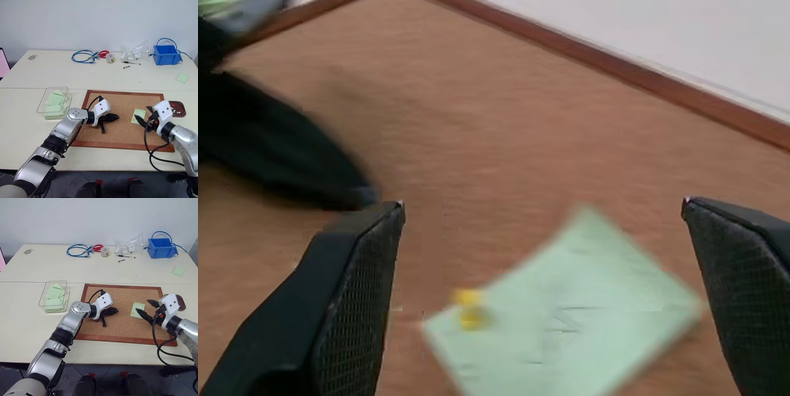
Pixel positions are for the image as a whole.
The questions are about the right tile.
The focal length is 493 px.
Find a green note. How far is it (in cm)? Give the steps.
Position in the image: (565, 323)
Edges: (519, 265), (610, 392)
Size in pixels = √((610 - 519)² + (392 - 265)²) = 156 px
Actual size ≈ 5.1 cm
Depth = focal length × actual size / size in pixels = 493 × 5.1 / 156 = 16.1 cm
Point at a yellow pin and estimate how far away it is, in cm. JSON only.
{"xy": [468, 306], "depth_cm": 16.1}
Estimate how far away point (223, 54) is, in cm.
18.1
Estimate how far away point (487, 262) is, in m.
0.18
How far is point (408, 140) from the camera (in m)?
0.23
